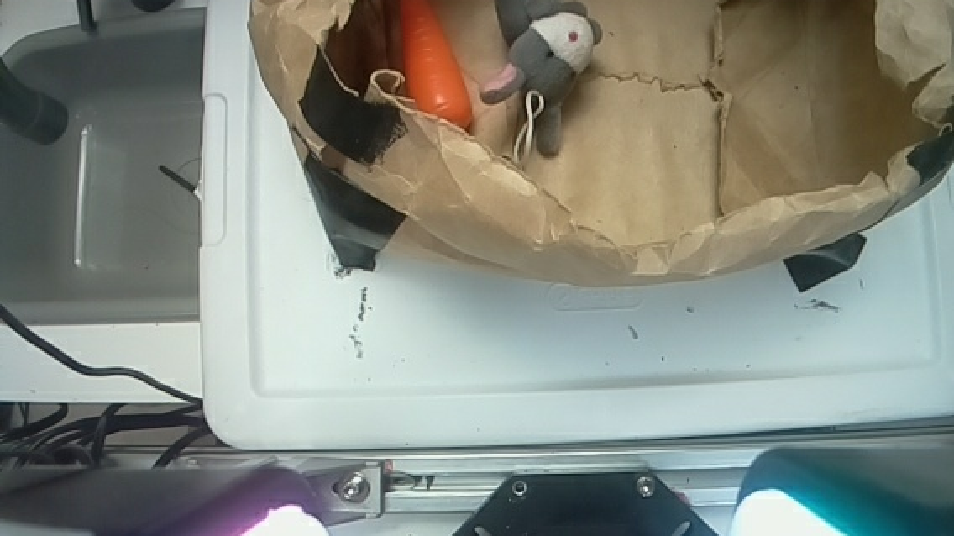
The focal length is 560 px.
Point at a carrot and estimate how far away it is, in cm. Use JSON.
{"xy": [432, 49], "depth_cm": 27.2}
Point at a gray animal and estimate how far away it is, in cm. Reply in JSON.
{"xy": [545, 34], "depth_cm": 24.6}
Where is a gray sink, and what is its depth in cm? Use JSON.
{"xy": [103, 180], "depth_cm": 36.4}
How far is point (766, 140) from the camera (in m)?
0.286
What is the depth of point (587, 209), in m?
0.288
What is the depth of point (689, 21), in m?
0.293
